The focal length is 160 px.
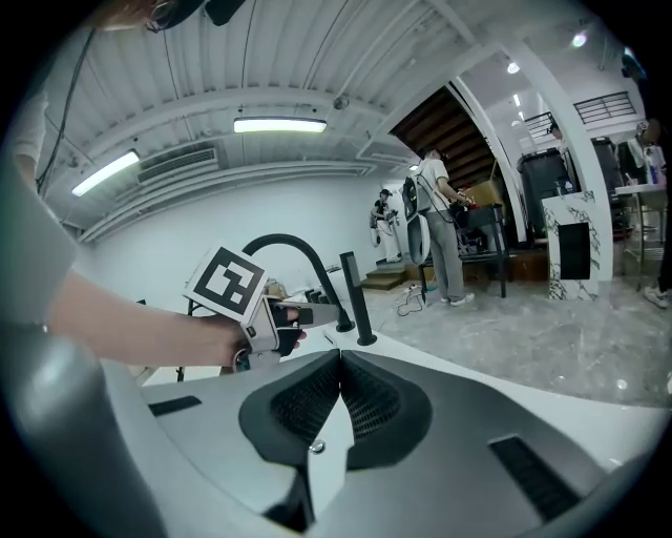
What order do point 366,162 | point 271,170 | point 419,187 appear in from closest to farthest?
point 419,187, point 271,170, point 366,162

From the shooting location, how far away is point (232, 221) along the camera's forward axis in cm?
348.4

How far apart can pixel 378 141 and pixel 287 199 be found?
9.772 feet

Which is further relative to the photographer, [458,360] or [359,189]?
[359,189]

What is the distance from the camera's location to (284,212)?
4032 mm

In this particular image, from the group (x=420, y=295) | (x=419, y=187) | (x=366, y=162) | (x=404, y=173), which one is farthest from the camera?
(x=404, y=173)

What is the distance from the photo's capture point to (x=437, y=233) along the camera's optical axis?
1.790 m

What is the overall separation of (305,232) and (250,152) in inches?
98.31

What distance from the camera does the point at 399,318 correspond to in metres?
2.077

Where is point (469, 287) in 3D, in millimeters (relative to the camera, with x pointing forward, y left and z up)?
(2135, -2189, -375)

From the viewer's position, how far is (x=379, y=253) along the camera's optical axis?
5.399 m

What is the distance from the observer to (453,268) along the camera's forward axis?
69.22 inches

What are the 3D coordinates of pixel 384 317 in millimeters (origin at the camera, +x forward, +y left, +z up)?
(2265, -732, -802)

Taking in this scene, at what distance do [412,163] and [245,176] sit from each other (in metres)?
5.697

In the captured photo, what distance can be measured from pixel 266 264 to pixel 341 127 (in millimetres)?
3942

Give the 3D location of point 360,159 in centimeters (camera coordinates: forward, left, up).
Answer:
(435.6, -75.9, 325.4)

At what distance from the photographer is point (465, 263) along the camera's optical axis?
2026 millimetres

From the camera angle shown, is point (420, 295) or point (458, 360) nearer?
point (458, 360)

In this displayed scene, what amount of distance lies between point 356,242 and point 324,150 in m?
2.903

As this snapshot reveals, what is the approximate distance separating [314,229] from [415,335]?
363.1 centimetres

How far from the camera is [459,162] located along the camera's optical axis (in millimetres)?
3525

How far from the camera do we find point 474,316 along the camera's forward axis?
1.435 meters

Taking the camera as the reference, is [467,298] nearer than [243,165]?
Yes
